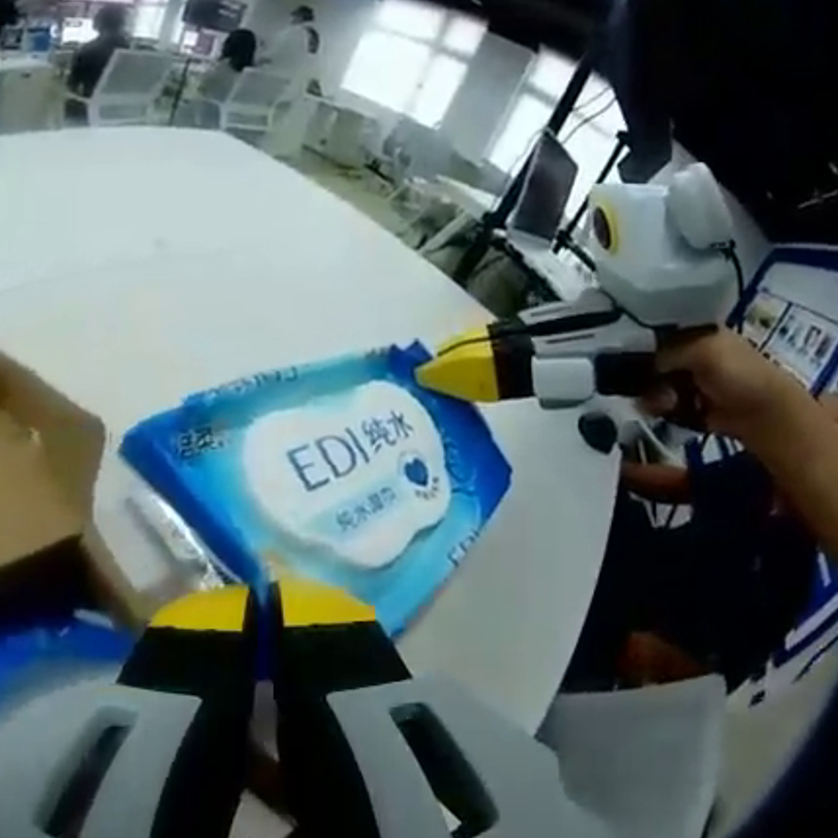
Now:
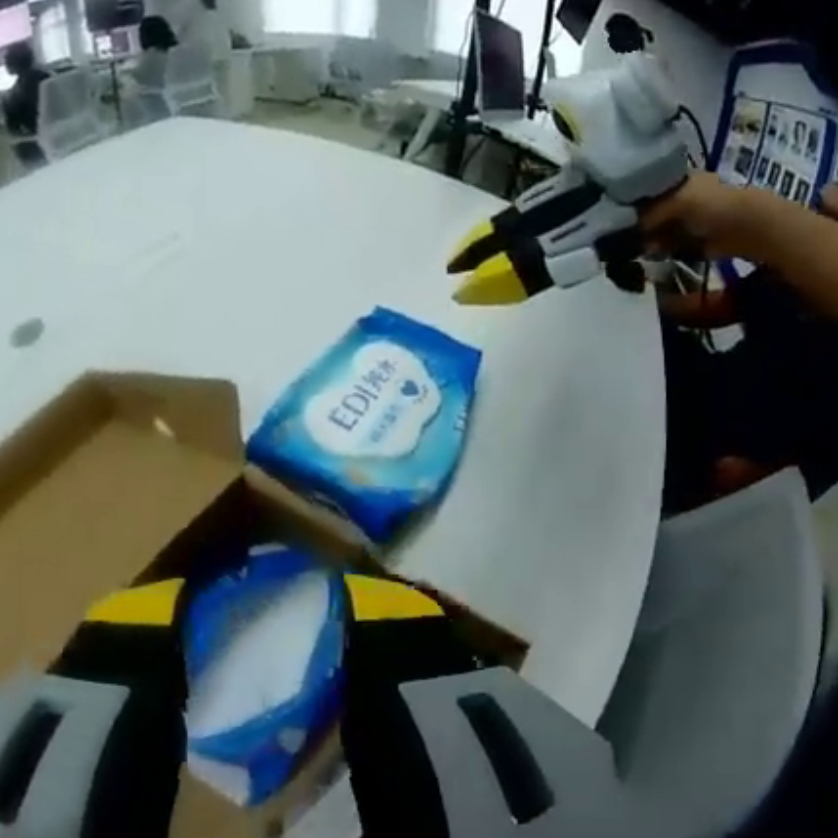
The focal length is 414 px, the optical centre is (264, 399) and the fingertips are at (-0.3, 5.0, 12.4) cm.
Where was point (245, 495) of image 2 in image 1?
[77, 558]
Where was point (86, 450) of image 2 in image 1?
out of view
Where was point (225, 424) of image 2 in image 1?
[85, 469]
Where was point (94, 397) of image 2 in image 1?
out of view
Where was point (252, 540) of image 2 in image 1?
[80, 603]
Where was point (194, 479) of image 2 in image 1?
[34, 515]
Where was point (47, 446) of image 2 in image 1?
out of view
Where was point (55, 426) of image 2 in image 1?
out of view
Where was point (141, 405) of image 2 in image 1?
[26, 406]
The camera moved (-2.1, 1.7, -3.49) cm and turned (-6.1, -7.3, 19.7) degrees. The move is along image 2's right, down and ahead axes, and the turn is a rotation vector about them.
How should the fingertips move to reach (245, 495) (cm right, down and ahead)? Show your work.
Match in image 1: (77, 558)
Lens distortion: too large to triangulate
Depth ≈ 18.5 cm
Right of the camera = (x - centre x) × depth / focal length = (245 - 264) × 18.5 / 414 = -0.8 cm
Down from the camera = (y - centre y) × depth / focal length = (495 - 399) × 18.5 / 414 = 4.3 cm
Offset = (right, down, depth) - fingertips = (-0.8, 4.3, 18.5) - (-0.3, 5.0, 12.4) = (-0.5, -0.7, 6.1) cm
Would the fingertips close on that exact spot? no
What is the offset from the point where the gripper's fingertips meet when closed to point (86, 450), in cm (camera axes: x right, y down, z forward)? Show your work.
Match in image 1: out of view, so can't triangulate
Depth ≈ 26.8 cm
Right of the camera ≈ -12.4 cm
Down from the camera ≈ 3.5 cm
Offset = (right, down, depth) - fingertips = (-12.4, 3.5, 26.8) - (-0.3, 5.0, 12.4) = (-12.1, -1.5, 14.4) cm
Would the fingertips close on that exact spot? no
